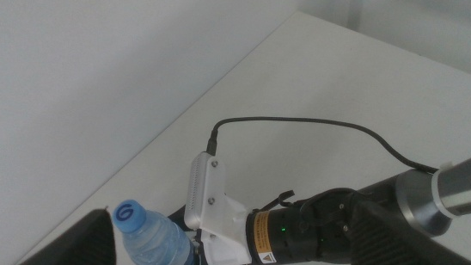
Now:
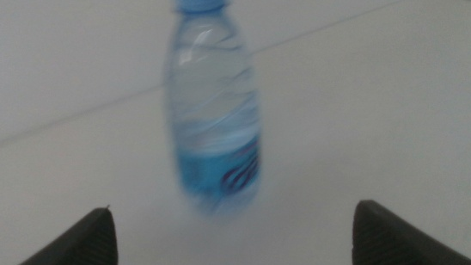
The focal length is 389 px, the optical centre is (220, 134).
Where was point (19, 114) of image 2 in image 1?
[35, 236]
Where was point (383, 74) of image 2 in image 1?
[273, 124]
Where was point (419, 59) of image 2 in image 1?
[294, 102]
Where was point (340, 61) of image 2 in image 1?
[243, 114]
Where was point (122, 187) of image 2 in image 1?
out of view
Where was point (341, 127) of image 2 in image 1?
[253, 186]
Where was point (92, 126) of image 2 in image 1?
hidden
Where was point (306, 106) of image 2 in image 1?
[228, 169]
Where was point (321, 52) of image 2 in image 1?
[228, 105]
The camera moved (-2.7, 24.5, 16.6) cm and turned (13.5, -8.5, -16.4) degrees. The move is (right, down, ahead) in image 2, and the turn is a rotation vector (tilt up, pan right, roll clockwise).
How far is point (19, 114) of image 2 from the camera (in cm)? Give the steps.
Same point in image 1: (35, 236)
Lens distortion: small
Without the rotation = (35, 236) rotated by (-13.5, 8.5, 16.4) degrees = (56, 279)
Disparity in y = 279 - 114 = 165 px
Pixels from centre = 279 - 134 = 145 px
Depth = (focal length * move down - pixels from centre * move ahead) / disparity = (389 * 24.5 - 145 * 16.6) / 165 = (9530.5 - 2407) / 165 = 7123.5 / 165 = 43.2 cm
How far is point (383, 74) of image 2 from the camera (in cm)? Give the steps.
Same point in image 1: (273, 124)
Lens distortion: small
Without the rotation = (273, 124) rotated by (-13.5, 8.5, 16.4) degrees = (322, 242)
Disparity in y = 242 - 74 = 168 px
Pixels from centre = 242 - 134 = 108 px
Depth = (focal length * move down - pixels from centre * move ahead) / disparity = (389 * 24.5 - 108 * 16.6) / 168 = (9530.5 - 1792.8) / 168 = 7737.7 / 168 = 46.1 cm
